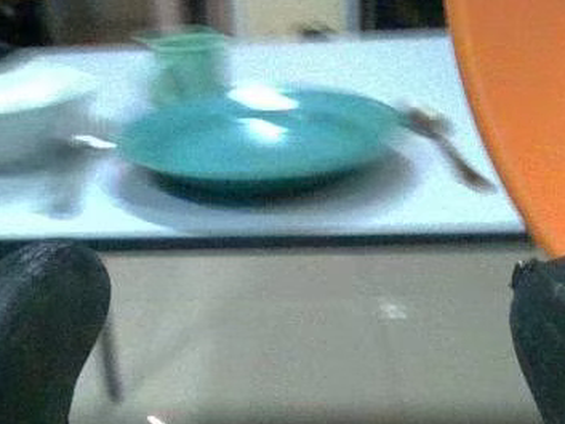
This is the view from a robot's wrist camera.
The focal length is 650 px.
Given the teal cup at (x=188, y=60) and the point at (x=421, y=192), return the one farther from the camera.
the teal cup at (x=188, y=60)

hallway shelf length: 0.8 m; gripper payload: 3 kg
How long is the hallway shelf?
0.8 m

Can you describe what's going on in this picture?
A blurry view shows a white table set with a teal plate, a green cup, a utensil and part of a white, bowl-like item. A big orange object fills the upper right, and the dark tips of a gripper show at the lower left and right. Below the table edge is a pale, shiny floor.

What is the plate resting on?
The plate is on the white table.

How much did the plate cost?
The photo can't show its price.

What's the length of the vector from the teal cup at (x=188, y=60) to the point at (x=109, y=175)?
roughly 16.8 centimeters

